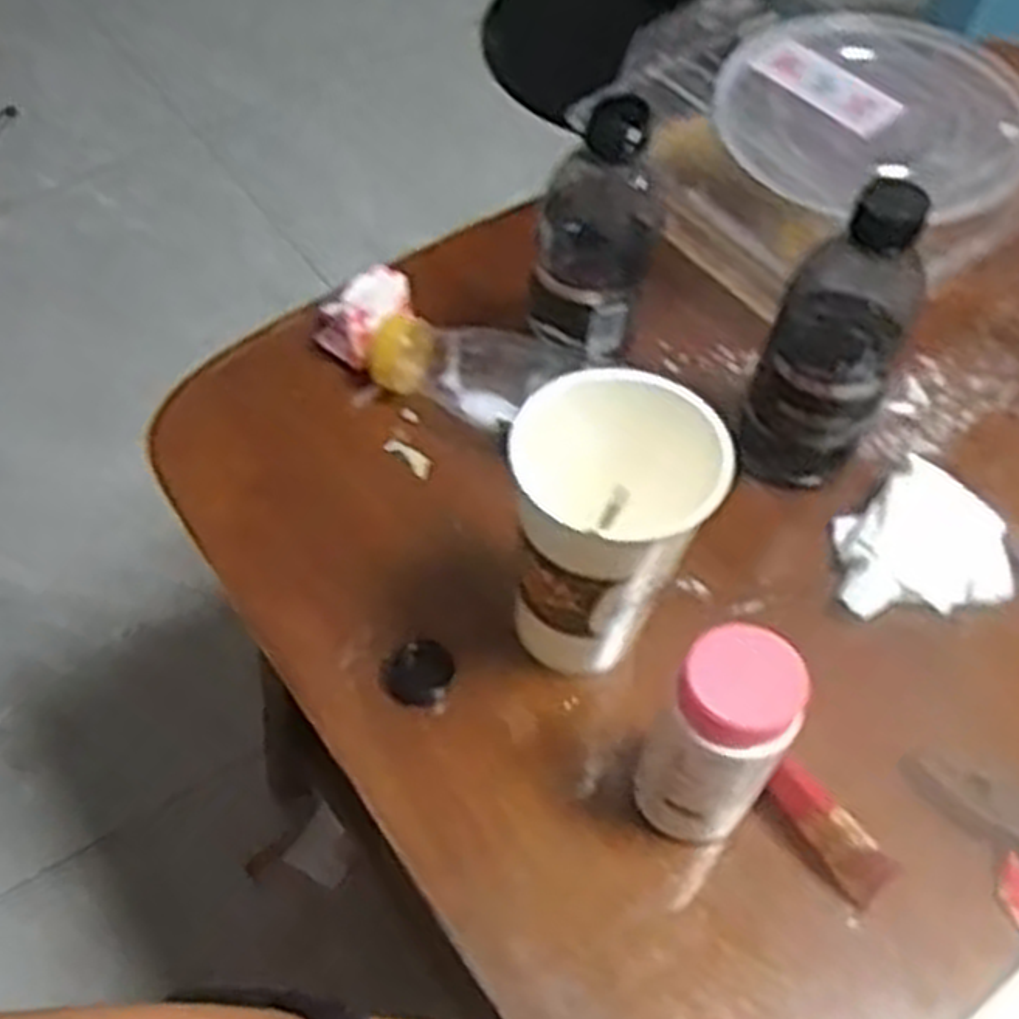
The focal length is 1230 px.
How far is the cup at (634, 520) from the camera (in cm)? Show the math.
Endpoints: (604, 366), (604, 673)
True size ≈ 13.9 cm
Apparent size = 673 − 366 = 307 px
Distance from the camera = focal length × true size ÷ apparent size = 1230 × 13.9 ÷ 307 = 55.7 cm
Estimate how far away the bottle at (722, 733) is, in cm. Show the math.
Endpoints: (772, 630), (676, 842)
True size ≈ 9.8 cm
Apparent size = √((772 − 676)² + (842 − 630)²) = 233 px
Distance from the camera = focal length × true size ÷ apparent size = 1230 × 9.8 ÷ 233 = 51.7 cm
